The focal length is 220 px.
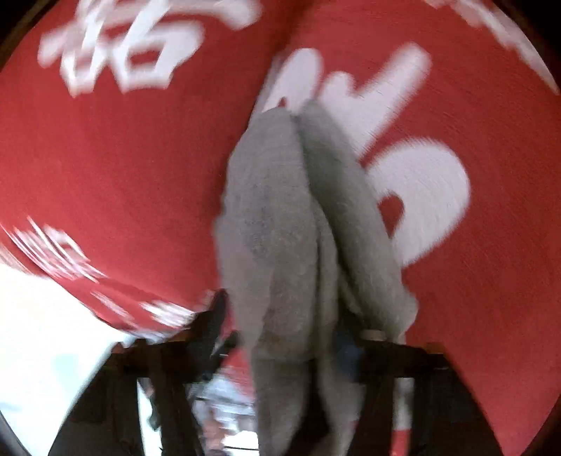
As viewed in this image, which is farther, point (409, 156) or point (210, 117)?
point (210, 117)

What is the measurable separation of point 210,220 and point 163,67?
22.6 cm

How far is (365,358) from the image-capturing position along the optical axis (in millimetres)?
73

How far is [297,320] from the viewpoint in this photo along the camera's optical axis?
3.85 inches

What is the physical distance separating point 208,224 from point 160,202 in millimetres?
89

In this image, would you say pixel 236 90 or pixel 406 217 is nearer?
pixel 406 217

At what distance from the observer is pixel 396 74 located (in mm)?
74

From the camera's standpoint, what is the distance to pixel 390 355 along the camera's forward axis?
0.229 ft

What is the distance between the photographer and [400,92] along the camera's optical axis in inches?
3.01

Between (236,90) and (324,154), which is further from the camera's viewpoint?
(236,90)

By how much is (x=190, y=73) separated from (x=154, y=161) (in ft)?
0.329

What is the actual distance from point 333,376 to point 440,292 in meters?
0.068

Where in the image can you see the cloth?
(280,224)

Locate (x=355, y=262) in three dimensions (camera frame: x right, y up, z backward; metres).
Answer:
(0.042, -0.013, -0.109)

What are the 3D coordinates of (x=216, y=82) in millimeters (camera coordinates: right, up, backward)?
(-53, 140, -154)

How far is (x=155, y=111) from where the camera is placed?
150 mm

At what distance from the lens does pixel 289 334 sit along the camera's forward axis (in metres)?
0.098

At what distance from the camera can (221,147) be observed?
230mm
